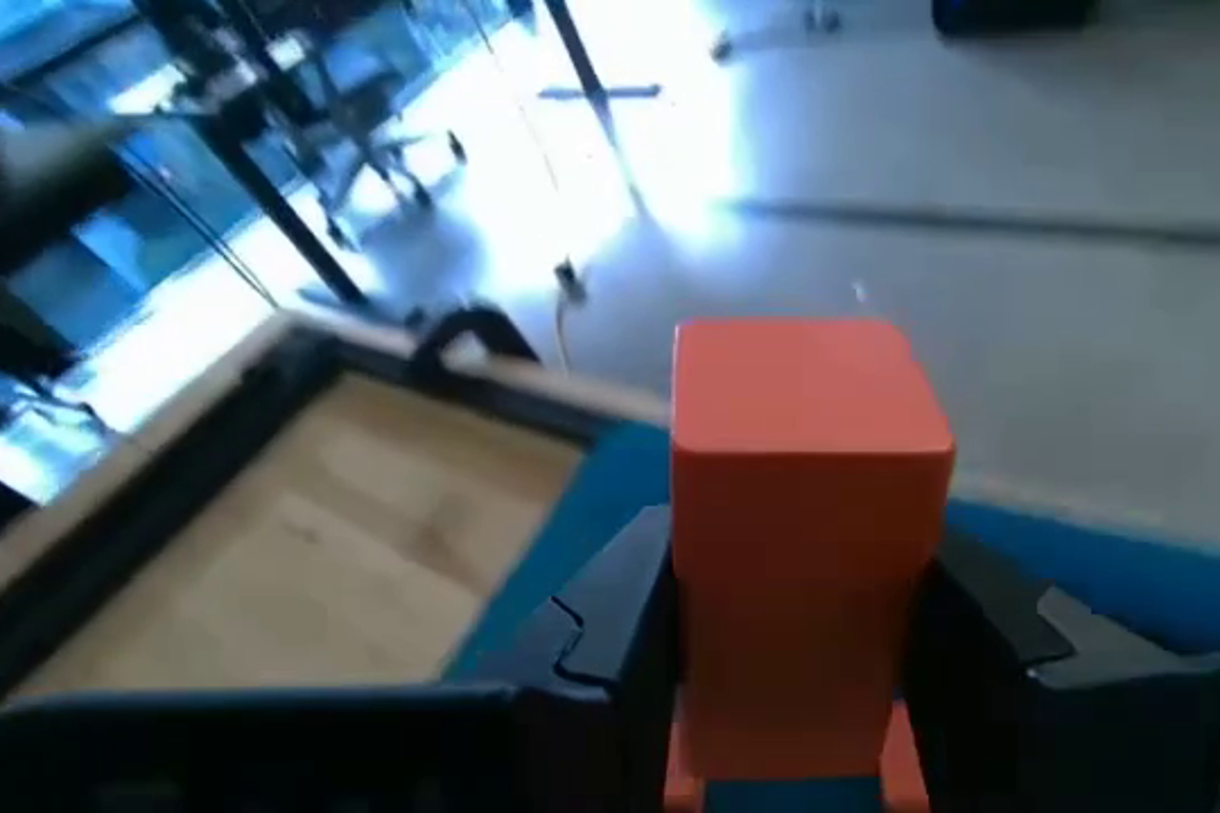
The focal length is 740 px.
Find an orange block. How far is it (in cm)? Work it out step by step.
Position in the image: (812, 427)
Edges: (674, 548), (934, 548)
Size in the image = 934 - 674 = 260 px
Actual size: about 2.9 cm
Depth = focal length * actual size / size in the image = 740 * 2.9 / 260 = 8.3 cm
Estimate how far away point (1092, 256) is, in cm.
160.0
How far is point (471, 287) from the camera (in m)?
2.32
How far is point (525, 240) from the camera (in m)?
2.44
